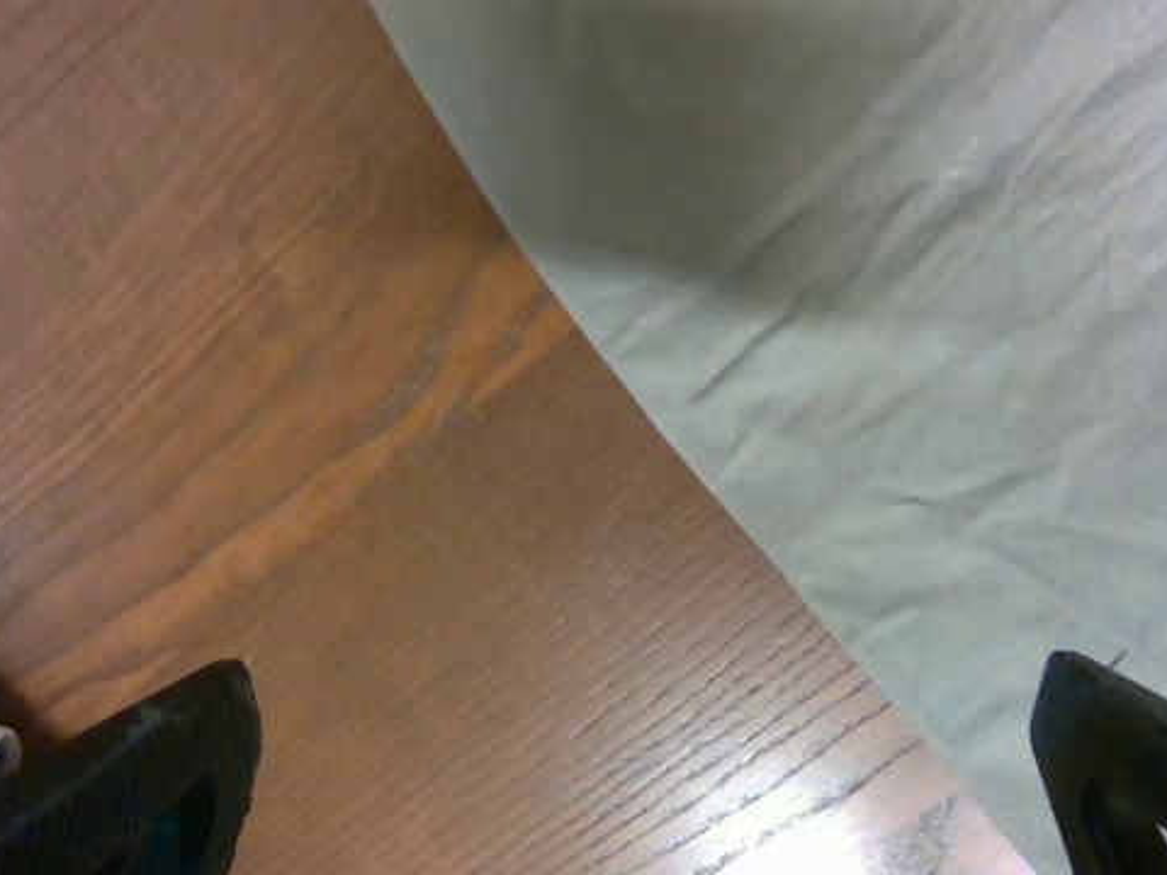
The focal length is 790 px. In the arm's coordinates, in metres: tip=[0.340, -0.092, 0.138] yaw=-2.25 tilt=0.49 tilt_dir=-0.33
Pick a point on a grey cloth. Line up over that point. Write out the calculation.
Grey cloth: pixel (978, 253)
Spot straight below the gripper: (729, 562)
Offset right in the image ≈ 0.068 m
Offset up in the image ≈ 0.086 m
Image right, in the arm's axes = (cos(yaw), sin(yaw)) = (cos(-2.25), sin(-2.25)) = (-0.628, -0.778)
Image up, in the arm's axes = (-sin(yaw), cos(yaw)) = (0.778, -0.628)
Move = offset right × image right + offset up × image up = 0.068 × (-0.628, -0.778) + 0.086 × (0.778, -0.628) = (0.024, -0.107) m
Target = tip + move = (0.340, -0.092) + (0.024, -0.107) = (0.364, -0.199) m
Distance to move = √(0.024² + (-0.107)²) = 0.110 m
Lined up before the move (within 0.02 m)? 0.110 ≥ 0.02, so no
